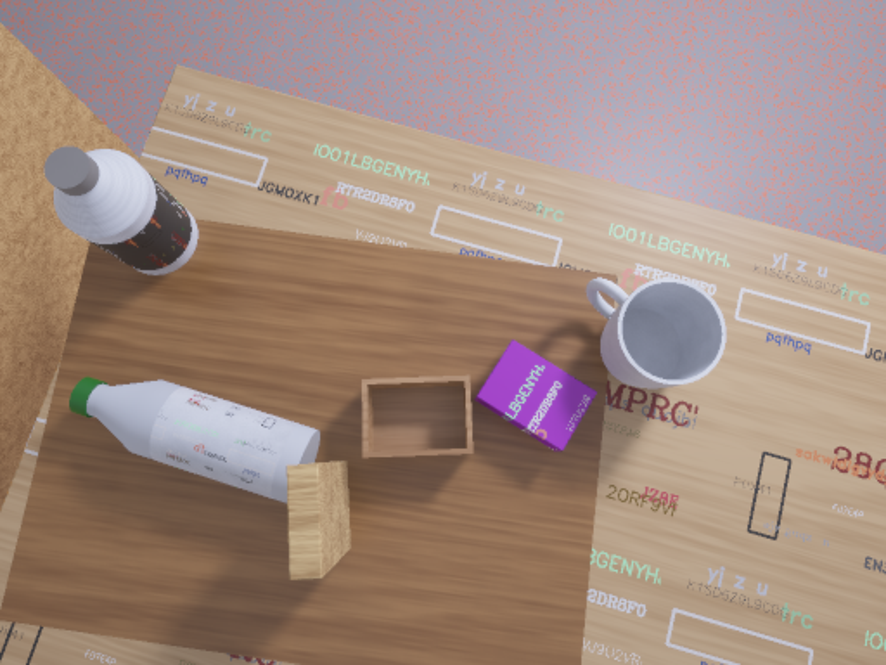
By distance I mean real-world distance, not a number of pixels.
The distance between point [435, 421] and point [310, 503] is 15.9 centimeters.
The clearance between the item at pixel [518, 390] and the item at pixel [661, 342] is 2.3 centimeters.
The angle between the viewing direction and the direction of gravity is 10 deg.
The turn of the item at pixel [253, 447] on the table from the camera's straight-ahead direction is 73 deg.
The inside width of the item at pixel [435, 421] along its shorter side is 5.2 centimeters.
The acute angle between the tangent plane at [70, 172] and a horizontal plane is 0 deg.
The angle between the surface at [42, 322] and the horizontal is 90 deg.
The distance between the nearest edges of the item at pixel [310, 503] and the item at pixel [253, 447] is 0.7 centimeters.
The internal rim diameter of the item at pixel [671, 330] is 7.3 centimeters.
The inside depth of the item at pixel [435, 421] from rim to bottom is 3.7 centimeters.
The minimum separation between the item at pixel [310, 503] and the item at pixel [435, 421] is 1.8 centimeters.
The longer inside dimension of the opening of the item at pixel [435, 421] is 7.6 centimeters.
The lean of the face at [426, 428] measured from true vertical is 90 deg.
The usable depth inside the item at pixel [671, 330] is 7.2 centimeters.
